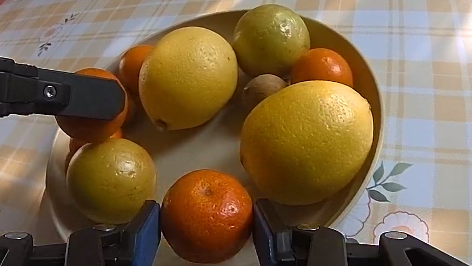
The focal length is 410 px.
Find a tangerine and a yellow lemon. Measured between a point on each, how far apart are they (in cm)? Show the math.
Tangerine: at (205, 216), depth: about 12.4 cm
Yellow lemon: at (307, 138), depth: about 16.0 cm
Offset in the image plane: about 4.7 cm
Depth offset = 16.0 - 12.4 = 3.6 cm
Distance = sqrt(offset in the image plane^2 + depth offset^2) = sqrt(4.7^2 + 3.6^2) = 5.9 cm
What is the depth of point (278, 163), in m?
0.16
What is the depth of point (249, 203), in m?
0.13
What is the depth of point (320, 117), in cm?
16.2
